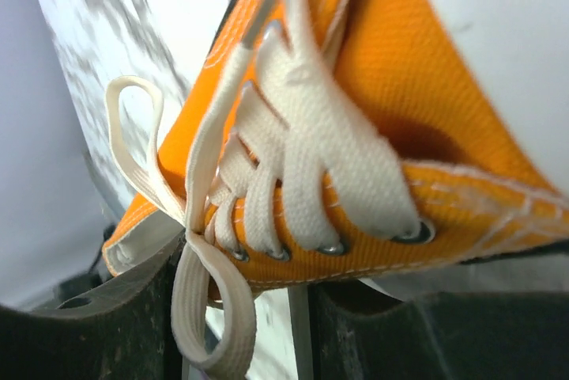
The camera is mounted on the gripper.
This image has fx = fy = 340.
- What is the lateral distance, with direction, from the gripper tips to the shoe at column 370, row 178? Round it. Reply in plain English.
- With respect to the gripper tips, the lateral displacement of the shoe at column 370, row 178 is 3cm to the right.
